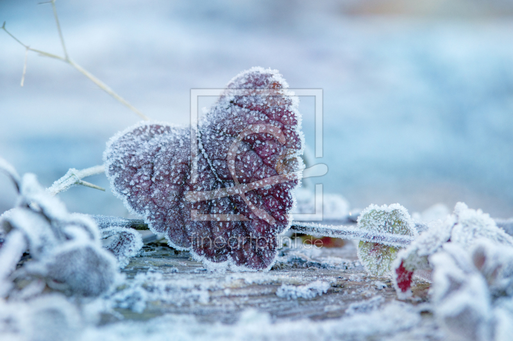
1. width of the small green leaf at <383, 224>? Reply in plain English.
I'd estimate 1.4 cm.
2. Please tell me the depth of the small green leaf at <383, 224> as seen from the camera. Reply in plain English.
Looks like 10.0 cm.
